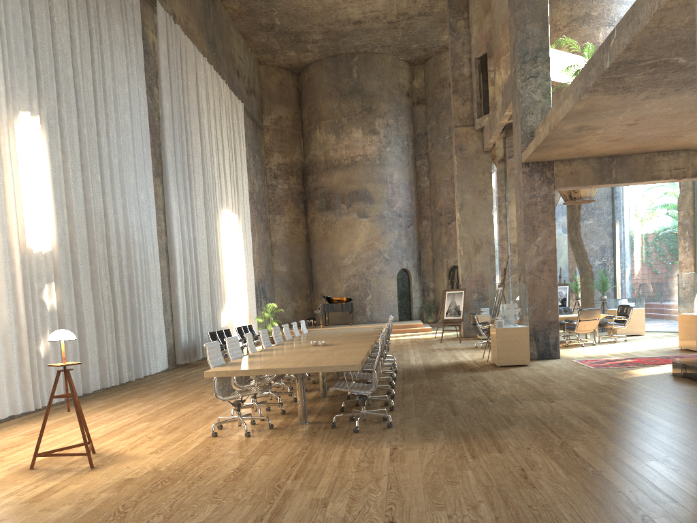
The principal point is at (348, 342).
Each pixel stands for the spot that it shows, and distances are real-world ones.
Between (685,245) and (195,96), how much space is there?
44.9 feet

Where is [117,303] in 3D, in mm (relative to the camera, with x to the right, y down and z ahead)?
(-4350, -735, 11261)

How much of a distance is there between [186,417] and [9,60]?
18.8 ft

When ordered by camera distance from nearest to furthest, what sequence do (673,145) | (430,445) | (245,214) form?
(430,445)
(673,145)
(245,214)

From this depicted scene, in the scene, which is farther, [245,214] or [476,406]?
[245,214]

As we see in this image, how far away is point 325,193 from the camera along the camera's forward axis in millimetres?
25745

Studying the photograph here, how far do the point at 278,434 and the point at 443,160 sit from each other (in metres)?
21.6

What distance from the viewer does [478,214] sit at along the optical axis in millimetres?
18514

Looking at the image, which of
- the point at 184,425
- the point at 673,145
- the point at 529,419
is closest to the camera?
the point at 529,419

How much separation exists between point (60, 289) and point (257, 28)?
16606mm

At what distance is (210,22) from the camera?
61.6 ft

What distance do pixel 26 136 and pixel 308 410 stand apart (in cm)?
587

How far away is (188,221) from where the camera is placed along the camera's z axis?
15381mm

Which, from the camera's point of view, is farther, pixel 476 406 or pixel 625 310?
pixel 625 310

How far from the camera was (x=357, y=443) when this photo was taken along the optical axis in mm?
5850

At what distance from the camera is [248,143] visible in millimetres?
22768

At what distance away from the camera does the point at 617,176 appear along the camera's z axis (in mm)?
11461

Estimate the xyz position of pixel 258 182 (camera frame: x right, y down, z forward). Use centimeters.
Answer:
(-364, -646, 2412)

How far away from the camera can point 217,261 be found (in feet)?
58.0

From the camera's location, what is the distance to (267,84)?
83.8 feet

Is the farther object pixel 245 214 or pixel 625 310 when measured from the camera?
pixel 245 214

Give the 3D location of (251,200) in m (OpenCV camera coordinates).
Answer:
(-3.70, -5.42, 22.84)

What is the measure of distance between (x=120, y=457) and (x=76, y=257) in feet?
17.6
